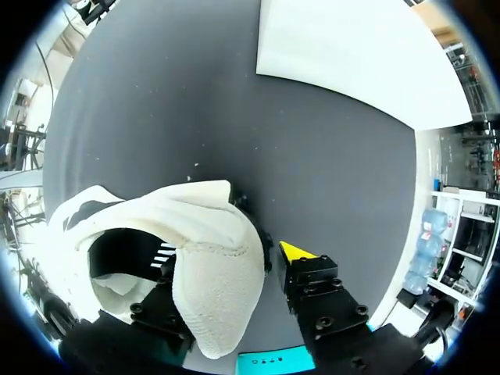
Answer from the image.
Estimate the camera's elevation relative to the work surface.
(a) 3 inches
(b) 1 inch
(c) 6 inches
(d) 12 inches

(c) 6 inches

